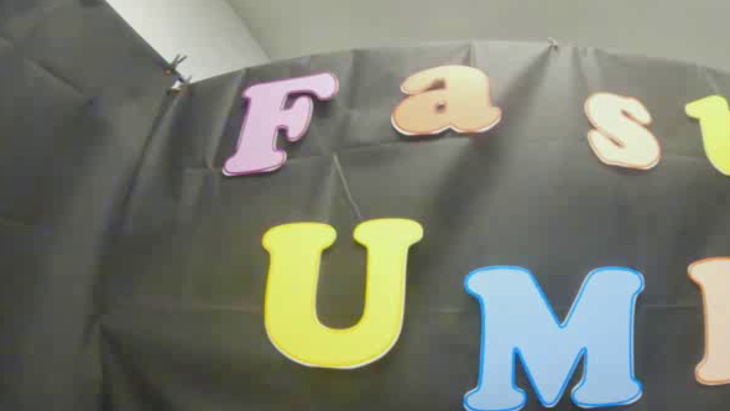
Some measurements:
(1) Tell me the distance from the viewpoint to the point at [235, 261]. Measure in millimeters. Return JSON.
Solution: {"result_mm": 861}
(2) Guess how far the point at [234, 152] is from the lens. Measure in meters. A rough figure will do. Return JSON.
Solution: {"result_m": 1.01}
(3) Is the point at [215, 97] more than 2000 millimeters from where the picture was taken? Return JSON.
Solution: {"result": false}
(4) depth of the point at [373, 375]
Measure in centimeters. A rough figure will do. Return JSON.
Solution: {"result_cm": 69}
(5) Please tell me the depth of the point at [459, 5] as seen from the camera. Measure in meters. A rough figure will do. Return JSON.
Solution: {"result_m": 2.11}
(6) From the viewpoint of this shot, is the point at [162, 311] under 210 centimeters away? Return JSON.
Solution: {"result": true}
